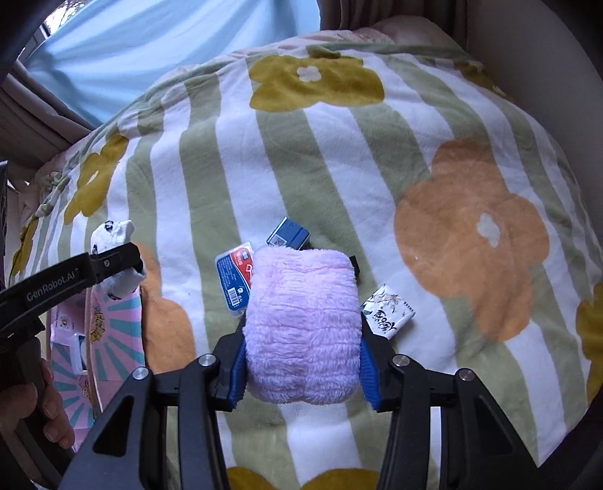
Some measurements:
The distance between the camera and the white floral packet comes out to 8.4 in.
